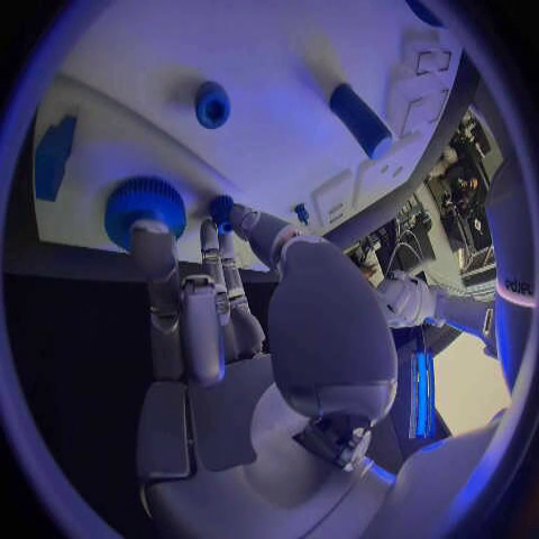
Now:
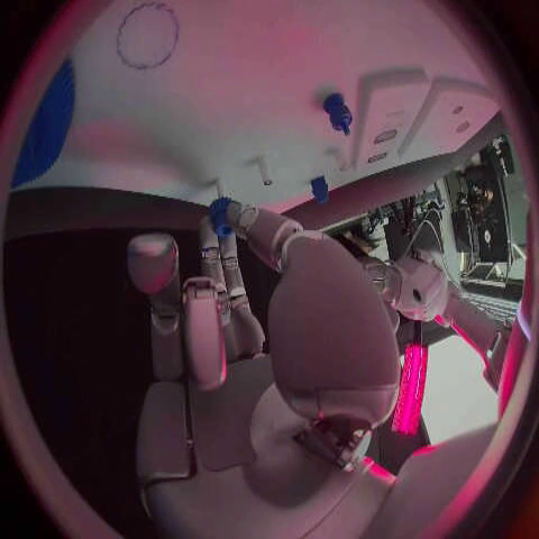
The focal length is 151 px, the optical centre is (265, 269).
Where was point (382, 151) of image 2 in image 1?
[338, 214]
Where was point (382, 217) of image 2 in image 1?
[372, 244]
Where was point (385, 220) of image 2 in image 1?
[377, 245]
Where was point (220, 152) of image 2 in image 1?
[240, 241]
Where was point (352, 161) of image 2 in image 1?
[320, 224]
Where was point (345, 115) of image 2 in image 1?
[304, 213]
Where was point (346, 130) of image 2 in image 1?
[306, 221]
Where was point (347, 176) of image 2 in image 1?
[321, 232]
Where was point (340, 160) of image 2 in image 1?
[312, 226]
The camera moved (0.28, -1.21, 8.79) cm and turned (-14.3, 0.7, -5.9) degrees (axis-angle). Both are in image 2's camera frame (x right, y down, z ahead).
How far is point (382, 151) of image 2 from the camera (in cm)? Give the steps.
In image 1: (338, 214)
Lens distortion: too large to triangulate
Depth ≈ 11.5 cm
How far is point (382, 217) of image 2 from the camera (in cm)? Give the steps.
In image 1: (372, 244)
Lens distortion: too large to triangulate
Depth ≈ 103.6 cm
